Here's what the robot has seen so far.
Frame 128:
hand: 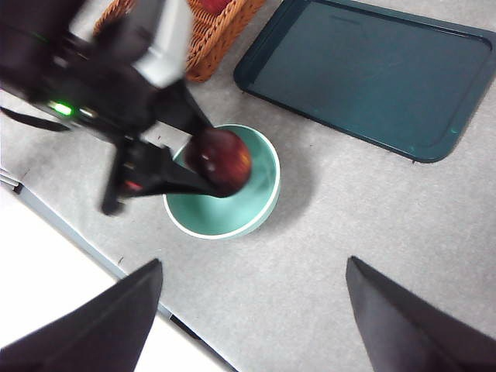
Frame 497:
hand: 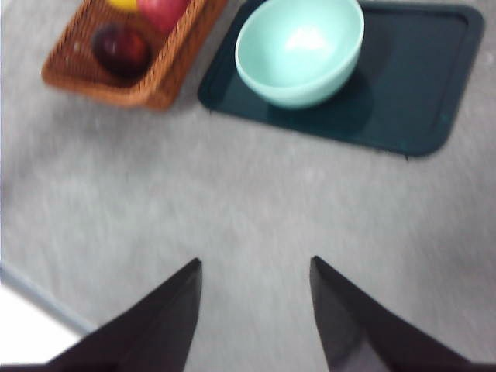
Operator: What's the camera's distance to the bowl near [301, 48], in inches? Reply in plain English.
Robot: The bowl near [301, 48] lies at roughly 14.9 inches from the camera.
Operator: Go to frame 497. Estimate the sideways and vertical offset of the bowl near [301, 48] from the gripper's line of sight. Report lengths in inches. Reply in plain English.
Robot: The planar move that aligns the end effector with the bowl near [301, 48] is 2.0 inches to the right and 2.9 inches up.
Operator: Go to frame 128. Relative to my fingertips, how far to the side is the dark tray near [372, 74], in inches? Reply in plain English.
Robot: The left/right displacement of the dark tray near [372, 74] relative to the tool tip is 5.2 inches to the right.
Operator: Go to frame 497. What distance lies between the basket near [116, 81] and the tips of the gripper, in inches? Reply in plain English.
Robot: The basket near [116, 81] is located 17.0 inches from the end effector's fingertips.
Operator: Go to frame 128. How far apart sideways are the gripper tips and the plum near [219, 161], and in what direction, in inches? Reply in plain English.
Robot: Centering the tool tip on the plum near [219, 161] calls for a sideways translation of 1.1 inches to the left.
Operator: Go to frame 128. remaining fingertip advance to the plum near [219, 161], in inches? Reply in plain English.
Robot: Only counting the approach direction, the plum near [219, 161] is forward of the fingertip plane by 6.6 inches.
